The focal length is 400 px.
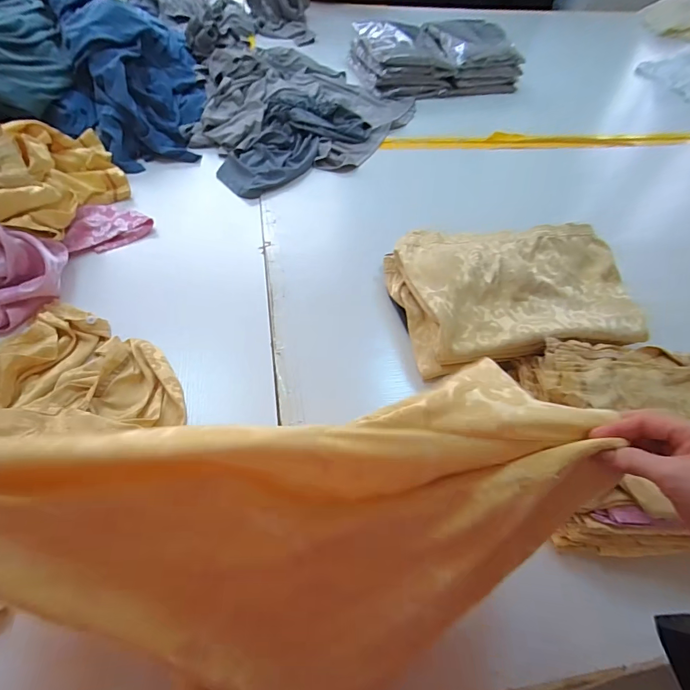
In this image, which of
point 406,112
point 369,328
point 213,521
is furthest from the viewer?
point 406,112

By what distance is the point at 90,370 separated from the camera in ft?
1.995

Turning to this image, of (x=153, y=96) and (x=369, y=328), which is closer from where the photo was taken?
(x=369, y=328)

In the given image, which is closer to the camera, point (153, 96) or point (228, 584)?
point (228, 584)

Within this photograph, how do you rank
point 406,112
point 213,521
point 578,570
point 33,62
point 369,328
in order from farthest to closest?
point 406,112
point 33,62
point 369,328
point 578,570
point 213,521

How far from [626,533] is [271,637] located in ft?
1.465

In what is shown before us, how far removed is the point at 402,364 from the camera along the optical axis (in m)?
0.739

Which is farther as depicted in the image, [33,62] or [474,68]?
[474,68]

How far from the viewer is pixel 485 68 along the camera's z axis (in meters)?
1.356

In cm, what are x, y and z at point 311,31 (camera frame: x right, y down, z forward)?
(-13.4, -120.6, 158.0)

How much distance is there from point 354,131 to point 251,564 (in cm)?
112.7

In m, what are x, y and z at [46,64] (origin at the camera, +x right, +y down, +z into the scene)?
(-0.700, -0.654, 0.933)

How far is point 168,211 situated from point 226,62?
0.556m

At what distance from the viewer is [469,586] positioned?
356mm

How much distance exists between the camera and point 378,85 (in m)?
1.305

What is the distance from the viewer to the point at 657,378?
2.000 ft

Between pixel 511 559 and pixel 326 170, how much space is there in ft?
3.130

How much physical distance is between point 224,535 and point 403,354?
0.479 m

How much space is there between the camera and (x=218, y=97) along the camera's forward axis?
1105 millimetres

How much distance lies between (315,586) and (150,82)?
3.934 ft

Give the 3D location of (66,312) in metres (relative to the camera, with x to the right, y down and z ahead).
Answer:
(-0.488, -0.055, 0.680)

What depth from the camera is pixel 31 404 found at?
0.564m

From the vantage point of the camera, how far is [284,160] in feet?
3.368
